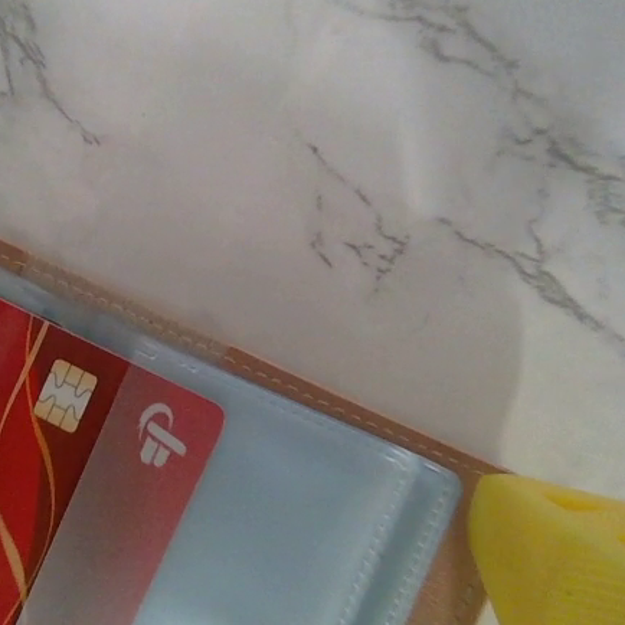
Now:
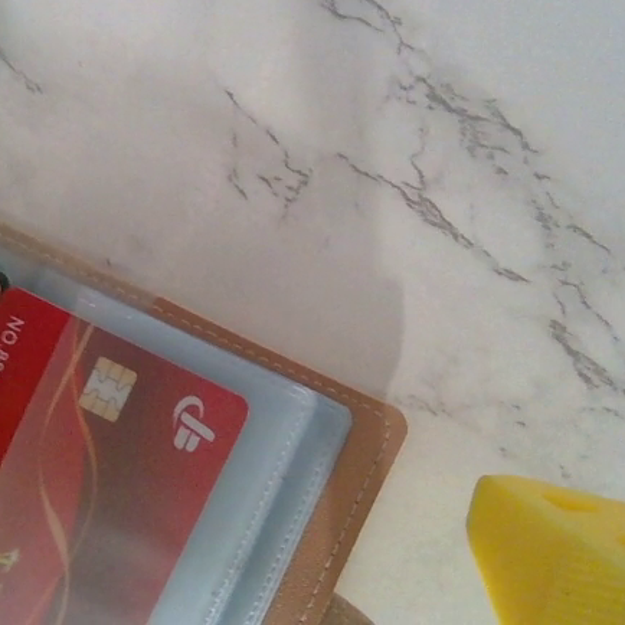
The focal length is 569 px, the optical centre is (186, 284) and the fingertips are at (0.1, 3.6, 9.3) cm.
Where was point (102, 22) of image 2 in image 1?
[168, 65]
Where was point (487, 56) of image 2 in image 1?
[622, 105]
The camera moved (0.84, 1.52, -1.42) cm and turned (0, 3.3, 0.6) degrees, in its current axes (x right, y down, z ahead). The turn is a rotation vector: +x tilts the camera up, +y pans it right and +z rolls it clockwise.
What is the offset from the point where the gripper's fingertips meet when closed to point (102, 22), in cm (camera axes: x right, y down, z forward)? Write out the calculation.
Match in image 1: (168, 65)
Lens distortion: small
Without the rotation = (168, 65) rotated by (0, -3.3, -0.6) degrees = (133, 65)
Parallax in y = 65 - 22 = 43 px
Pixels from centre = 65 - 284 = -219 px
Depth = (focal length * move down - pixels from centre * move ahead) / parallax = (569 * 1.52 - (-219) * (-1.42)) / 43 = (864.88 - 310.98) / 43 = 553.9 / 43 = 12.9 cm
Right of the camera = (x - centre x) * depth / focal length = (102 - 186) * 12.9 / 569 = -1.9 cm
Down from the camera = (y - centre y) * depth / focal length = (22 - 284) * 12.9 / 569 = -5.9 cm
From the fingertips = (right, down, depth) - fingertips = (-1.9, -5.9, 12.9) - (0.1, 3.6, 9.3) = (-2.0, -9.5, 3.6) cm
Would closing now pinch that exact spot? no
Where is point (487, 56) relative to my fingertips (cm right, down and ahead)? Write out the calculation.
Match in image 1: (622, 105)
Lens distortion: small
Without the rotation = (622, 105) rotated by (0, -3.3, -0.6) degrees = (570, 108)
Parallax in x = 570 - 487 = 83 px
Pixels from centre = 570 - 186 = 384 px
Depth = (focal length * move right - pixels from centre * move ahead) / parallax = (569 * 0.84 - 384 * (-1.42)) / 83 = (477.96 - (-545.28)) / 83 = 1023.24 / 83 = 12.3 cm
Right of the camera = (x - centre x) * depth / focal length = (487 - 186) * 12.3 / 569 = 6.5 cm
Down from the camera = (y - centre y) * depth / focal length = (56 - 284) * 12.3 / 569 = -4.9 cm
From the fingertips = (right, down, depth) - fingertips = (6.5, -4.9, 12.3) - (0.1, 3.6, 9.3) = (6.4, -8.5, 3.0) cm
Would closing now pinch that exact spot? no
